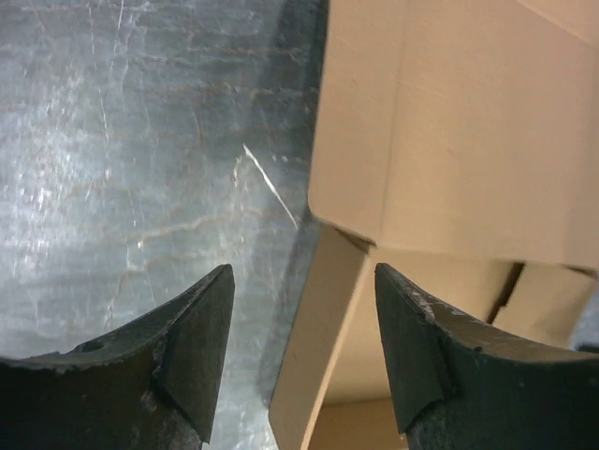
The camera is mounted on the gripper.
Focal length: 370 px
[request] How far are the pincers' tips from the box at (328, 337)?
[reply] 4.1 inches
[request] How far are the pincers' tips from the cardboard at (456, 141)?
[reply] 5.8 inches
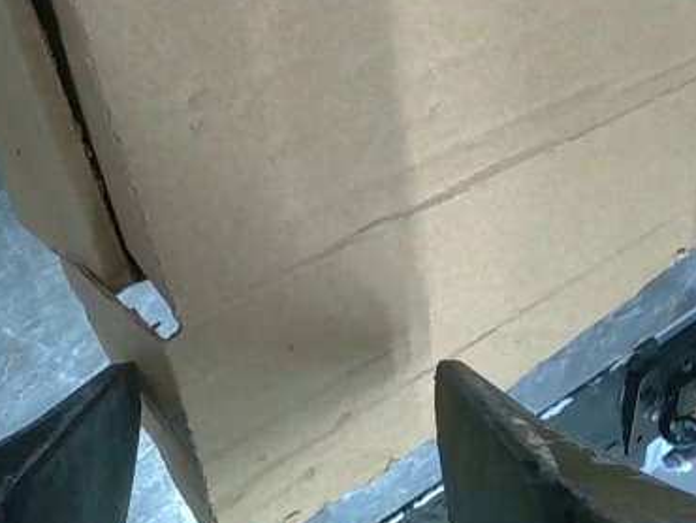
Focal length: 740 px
[request] How far are the pincers' tips from the cardboard at (422, 91)?
[reply] 2.4 inches
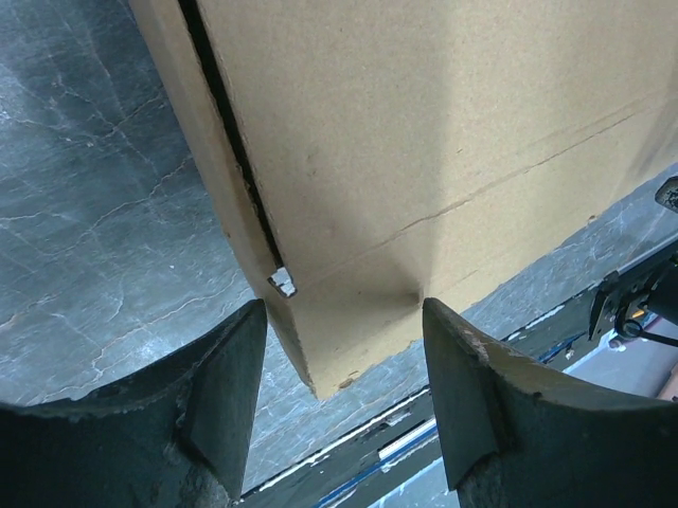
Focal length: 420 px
[request] How far are the pincers' tips from the cardboard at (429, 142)?
[reply] 2.6 inches
